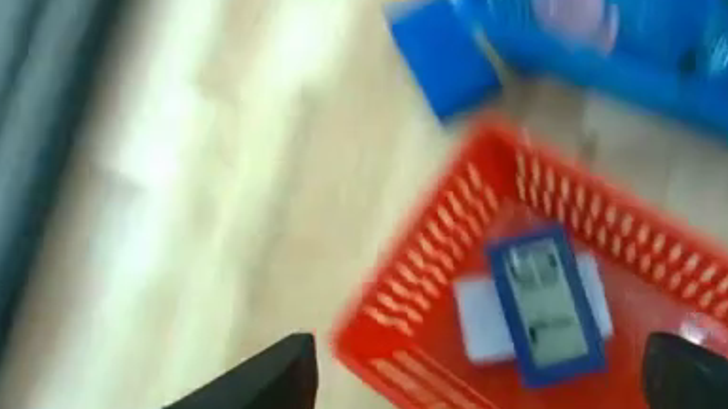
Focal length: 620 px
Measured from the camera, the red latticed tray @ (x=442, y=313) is 279 millimeters away.
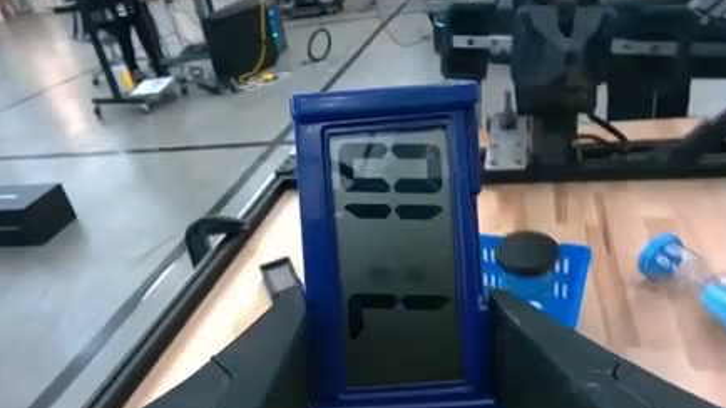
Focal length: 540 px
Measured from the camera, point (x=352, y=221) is 100 millimeters away.
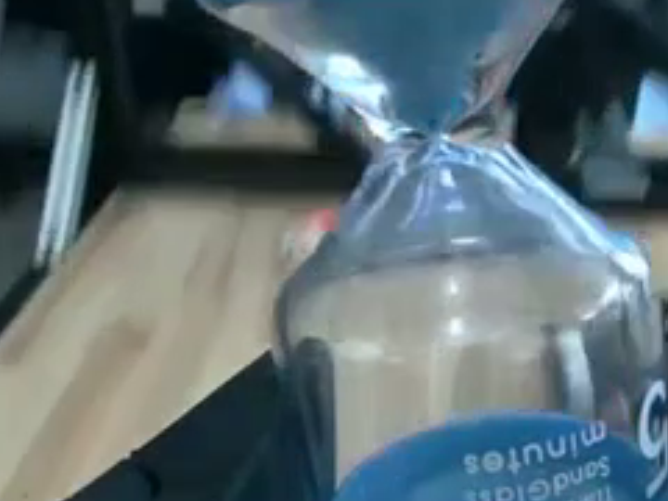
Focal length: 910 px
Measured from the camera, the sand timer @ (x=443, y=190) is 82 millimeters away.
